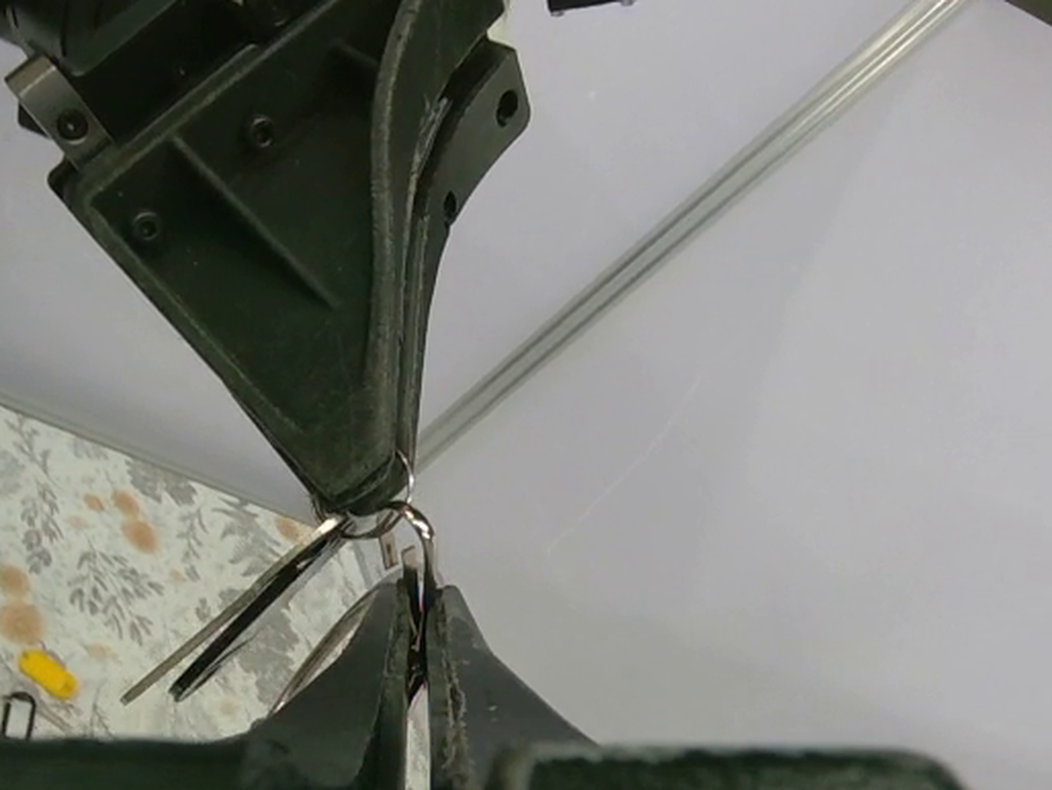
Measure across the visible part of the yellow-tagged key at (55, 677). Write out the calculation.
Actual size ≈ 4.7 cm
Endpoints: (24, 653), (74, 692)
Size in pixels = √((74 - 24)² + (692 - 653)²) = 63 px
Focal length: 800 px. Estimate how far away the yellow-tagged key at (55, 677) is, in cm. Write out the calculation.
Distance from the camera = focal length × actual size / size in pixels = 800 × 4.7 / 63 = 59.7 cm
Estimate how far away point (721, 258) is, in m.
0.903
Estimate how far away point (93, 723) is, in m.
0.612
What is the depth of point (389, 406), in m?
0.133
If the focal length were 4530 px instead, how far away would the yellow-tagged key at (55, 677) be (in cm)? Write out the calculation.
Distance from the camera = focal length × actual size / size in pixels = 4530 × 4.7 / 63 = 338.0 cm
